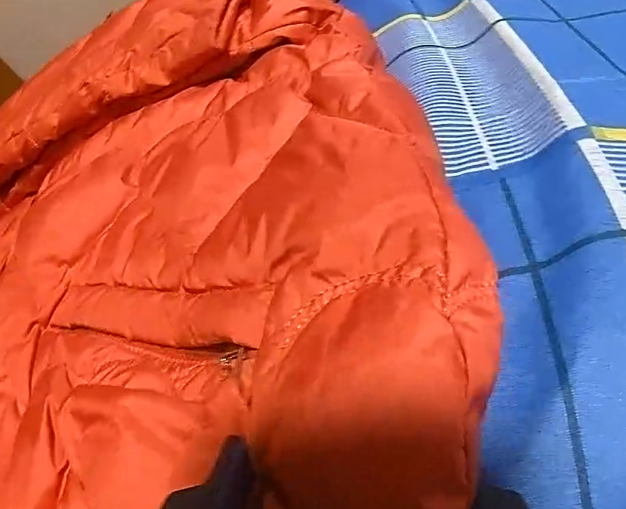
* **closer one (the spot at pixel <459, 410>, the spot at pixel <103, 194>):** The spot at pixel <459, 410>
* **the spot at pixel <59, 135> range from camera:** 28.7cm
* **line length the spot at pixel <104, 482> to the spot at pixel <596, 416>:** 14.8cm
